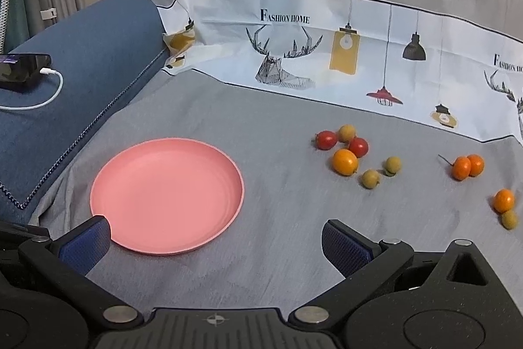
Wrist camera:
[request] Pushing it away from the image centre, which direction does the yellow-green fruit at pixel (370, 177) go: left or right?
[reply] Right
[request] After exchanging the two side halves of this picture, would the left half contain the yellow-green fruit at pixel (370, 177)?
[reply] Yes
